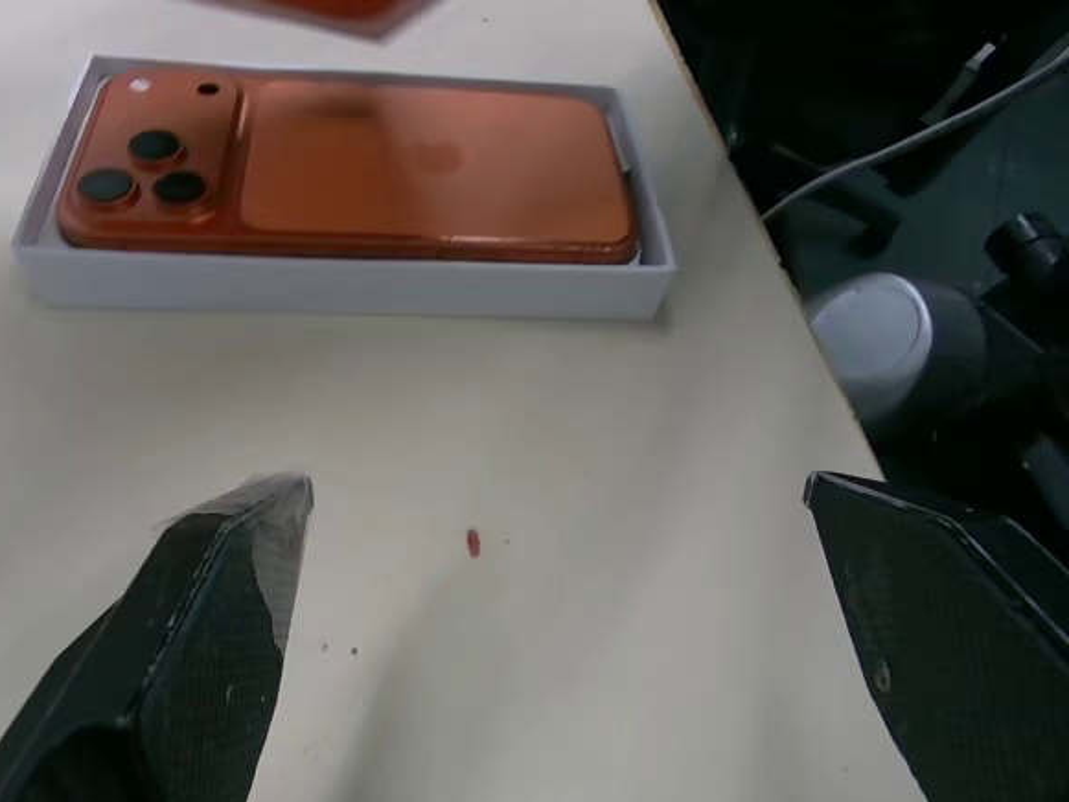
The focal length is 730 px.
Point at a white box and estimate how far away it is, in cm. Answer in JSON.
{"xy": [65, 274], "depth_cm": 19.9}
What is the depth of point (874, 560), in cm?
8.6
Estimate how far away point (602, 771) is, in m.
0.16
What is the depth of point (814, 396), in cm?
22.6
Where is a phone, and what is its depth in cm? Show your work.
Pixel: (195, 157)
Opposite edges: (74, 155), (622, 173)
Apparent size = sqrt((622 - 74)^2 + (173 - 155)^2) = 548 px
Physical size: about 16.5 cm
Distance = focal length * physical size / apparent size = 730 * 16.5 / 548 = 22.0 cm
